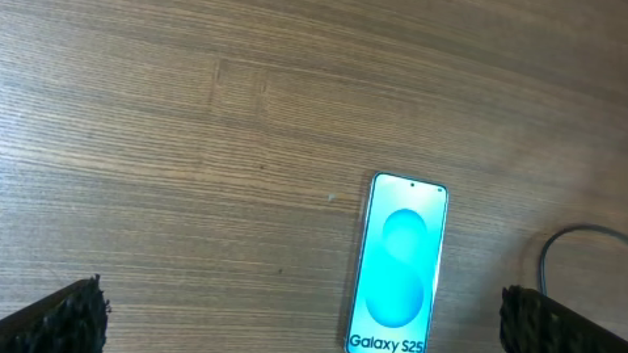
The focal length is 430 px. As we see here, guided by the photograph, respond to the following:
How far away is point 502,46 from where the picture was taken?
39.9 cm

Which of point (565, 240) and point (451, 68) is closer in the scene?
point (451, 68)

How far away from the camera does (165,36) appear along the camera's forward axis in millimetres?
311

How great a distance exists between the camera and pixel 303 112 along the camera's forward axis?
33.9 cm

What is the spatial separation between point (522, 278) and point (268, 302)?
0.772ft

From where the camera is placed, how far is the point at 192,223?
310mm

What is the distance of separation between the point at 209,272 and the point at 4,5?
0.23m

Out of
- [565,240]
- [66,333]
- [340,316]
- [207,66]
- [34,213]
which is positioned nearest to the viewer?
[66,333]

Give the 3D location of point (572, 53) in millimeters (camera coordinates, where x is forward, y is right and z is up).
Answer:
(425, 263, 126)

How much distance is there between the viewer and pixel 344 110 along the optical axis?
349mm

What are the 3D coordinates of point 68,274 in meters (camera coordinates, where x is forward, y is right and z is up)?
(0.285, -0.164, -0.066)

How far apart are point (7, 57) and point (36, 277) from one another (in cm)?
14.9

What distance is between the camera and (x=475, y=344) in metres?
0.37

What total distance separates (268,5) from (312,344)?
0.27 metres

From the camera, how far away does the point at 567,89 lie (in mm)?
420

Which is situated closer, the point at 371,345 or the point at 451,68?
the point at 371,345

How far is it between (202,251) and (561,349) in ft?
0.87

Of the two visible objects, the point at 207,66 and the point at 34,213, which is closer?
the point at 34,213

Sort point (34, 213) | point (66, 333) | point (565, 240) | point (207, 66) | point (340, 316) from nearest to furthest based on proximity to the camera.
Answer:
point (66, 333) → point (34, 213) → point (207, 66) → point (340, 316) → point (565, 240)

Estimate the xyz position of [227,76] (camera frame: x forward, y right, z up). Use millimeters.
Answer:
(323, -66, 77)

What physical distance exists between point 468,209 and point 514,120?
0.10m

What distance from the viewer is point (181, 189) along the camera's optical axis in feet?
1.01

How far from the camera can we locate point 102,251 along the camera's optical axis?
29.2 cm
